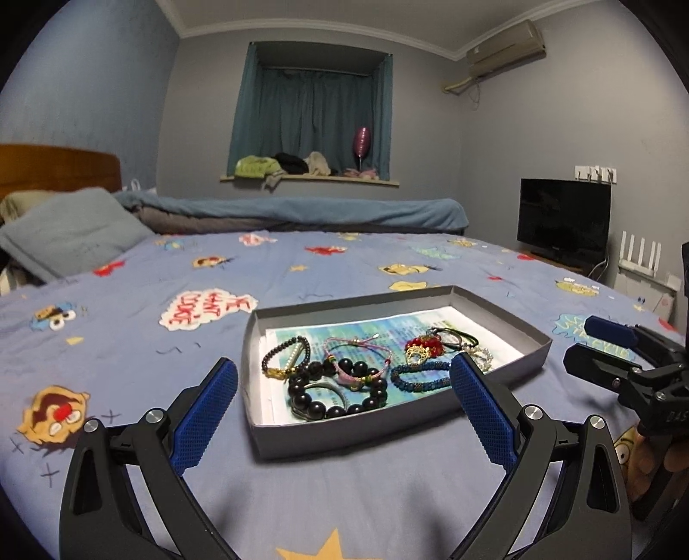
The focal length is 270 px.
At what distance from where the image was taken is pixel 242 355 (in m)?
0.213

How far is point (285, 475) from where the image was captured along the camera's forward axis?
0.132 meters

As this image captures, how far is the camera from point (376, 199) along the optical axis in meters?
2.347

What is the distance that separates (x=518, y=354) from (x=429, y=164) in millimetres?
2498

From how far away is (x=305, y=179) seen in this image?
218.0 centimetres

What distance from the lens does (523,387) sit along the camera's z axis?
0.647ft

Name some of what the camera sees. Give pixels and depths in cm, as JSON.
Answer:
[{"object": "jewelry tray", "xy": [499, 311], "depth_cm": 29.5}, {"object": "bed", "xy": [129, 345], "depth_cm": 23.9}]

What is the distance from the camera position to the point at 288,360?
0.259m

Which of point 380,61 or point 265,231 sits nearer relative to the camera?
point 265,231

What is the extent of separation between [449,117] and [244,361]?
2.910 metres

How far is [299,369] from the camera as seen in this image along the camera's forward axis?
224 millimetres

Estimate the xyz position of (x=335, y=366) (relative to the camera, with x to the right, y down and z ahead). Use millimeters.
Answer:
(-8, 73, 231)

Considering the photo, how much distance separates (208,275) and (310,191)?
1869 millimetres

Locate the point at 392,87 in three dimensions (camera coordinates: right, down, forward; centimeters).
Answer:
(45.8, -189.8, 200.2)

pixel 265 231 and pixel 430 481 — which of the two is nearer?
pixel 430 481

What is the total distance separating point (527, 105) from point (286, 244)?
2.082 m

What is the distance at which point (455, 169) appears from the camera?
2380 millimetres
